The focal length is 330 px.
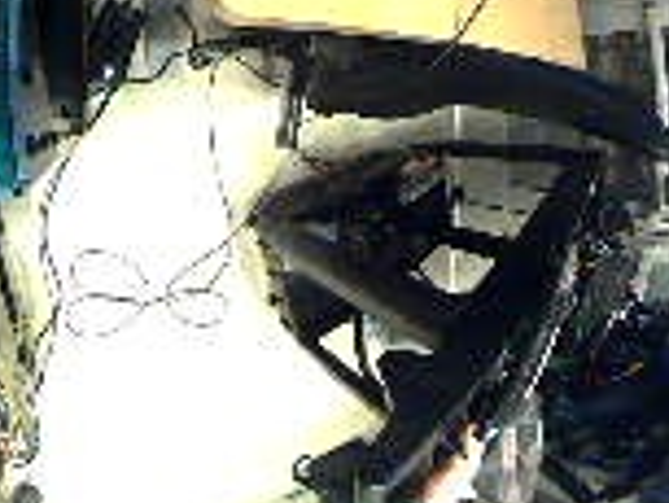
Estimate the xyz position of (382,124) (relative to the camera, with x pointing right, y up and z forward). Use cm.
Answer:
(23.0, 54.8, 140.2)

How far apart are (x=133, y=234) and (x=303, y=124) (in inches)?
27.91

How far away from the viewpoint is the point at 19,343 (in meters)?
0.741

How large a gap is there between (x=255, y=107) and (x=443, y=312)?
866 millimetres

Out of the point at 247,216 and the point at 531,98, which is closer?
the point at 531,98

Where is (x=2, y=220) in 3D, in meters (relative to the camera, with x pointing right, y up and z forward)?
(-0.909, -0.004, 0.641)

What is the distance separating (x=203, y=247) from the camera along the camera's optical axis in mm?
1063

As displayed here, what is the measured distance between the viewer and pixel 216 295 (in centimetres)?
116.5

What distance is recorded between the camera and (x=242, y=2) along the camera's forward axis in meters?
0.181

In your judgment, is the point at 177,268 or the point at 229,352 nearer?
the point at 177,268

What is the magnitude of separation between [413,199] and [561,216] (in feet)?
2.195

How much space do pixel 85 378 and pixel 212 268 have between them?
2.017ft

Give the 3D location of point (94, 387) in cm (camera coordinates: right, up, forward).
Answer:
(-79.8, -55.8, 99.7)

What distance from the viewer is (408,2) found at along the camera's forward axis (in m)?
0.286

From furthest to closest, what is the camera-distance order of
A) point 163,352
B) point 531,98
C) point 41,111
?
point 163,352, point 531,98, point 41,111

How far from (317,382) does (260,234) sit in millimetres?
1009

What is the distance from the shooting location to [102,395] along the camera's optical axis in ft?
3.379

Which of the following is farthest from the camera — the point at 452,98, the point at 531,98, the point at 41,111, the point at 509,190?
the point at 509,190

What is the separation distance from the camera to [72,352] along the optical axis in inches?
35.78

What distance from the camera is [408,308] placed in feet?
1.833

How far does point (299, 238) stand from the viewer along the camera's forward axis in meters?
0.812

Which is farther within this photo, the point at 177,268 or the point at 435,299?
the point at 177,268

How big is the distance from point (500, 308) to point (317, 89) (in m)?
0.510
